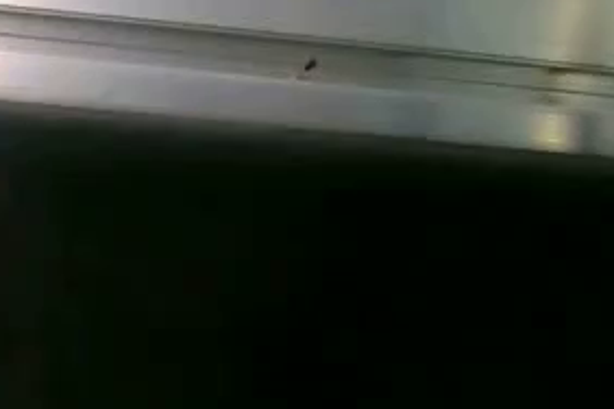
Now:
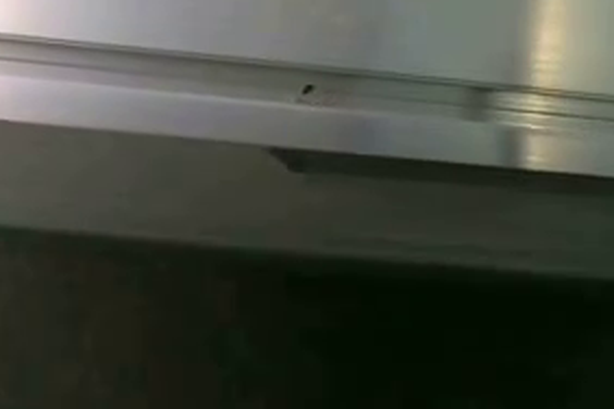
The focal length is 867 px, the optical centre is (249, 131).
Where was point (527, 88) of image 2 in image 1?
[556, 64]
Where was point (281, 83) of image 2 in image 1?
[297, 52]
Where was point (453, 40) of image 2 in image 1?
[479, 4]
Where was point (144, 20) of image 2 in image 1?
out of view
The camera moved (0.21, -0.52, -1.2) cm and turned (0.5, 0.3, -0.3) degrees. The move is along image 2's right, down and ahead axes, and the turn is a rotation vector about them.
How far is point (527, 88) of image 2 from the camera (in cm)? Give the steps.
Match in image 1: (556, 64)
Lens distortion: small
Corrected for the turn = (556, 64) rotated by (-0.5, -0.3, 0.3) degrees = (551, 73)
Shift in x = 551 - 527 = 24 px
Pixels from centre = 551 - 249 = 302 px
Depth = (focal length * move right - pixels from centre * move ahead) / shift = (867 * 0.21 - 302 * (-1.2)) / 24 = (182.07 - (-362.4)) / 24 = 544.47 / 24 = 22.7 cm
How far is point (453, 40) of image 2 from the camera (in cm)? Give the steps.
Match in image 1: (479, 4)
Lens distortion: small
Corrected for the turn = (479, 4) rotated by (-0.5, -0.3, 0.3) degrees = (475, 13)
Shift in y = 13 - 40 = -27 px
Pixels from centre = 13 - 131 = -118 px
Depth = (focal length * move down - pixels from centre * move ahead) / shift = (867 * (-0.52) - (-118) * (-1.2)) / (-27) = (-450.84 - 141.6) / (-27) = -592.44 / (-27) = 21.9 cm
